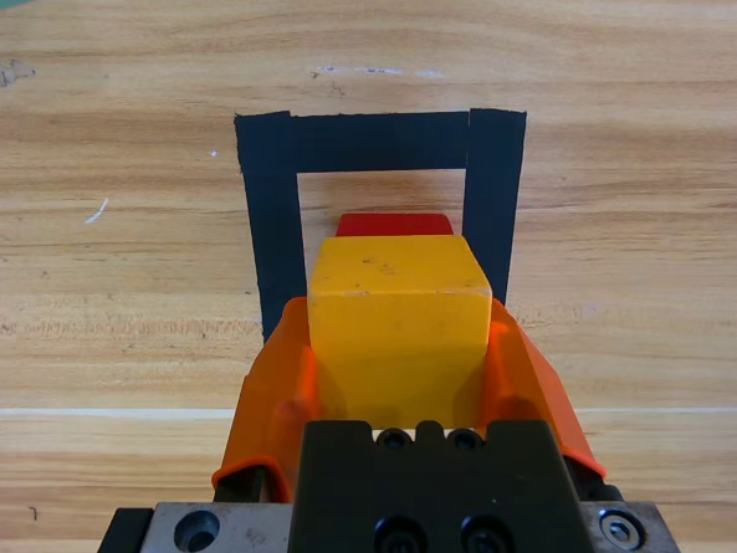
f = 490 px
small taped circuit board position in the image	no small taped circuit board visible
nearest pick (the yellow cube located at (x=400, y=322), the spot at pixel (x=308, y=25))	the yellow cube located at (x=400, y=322)
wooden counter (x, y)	(x=634, y=226)
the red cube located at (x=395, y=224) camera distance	0.176 meters
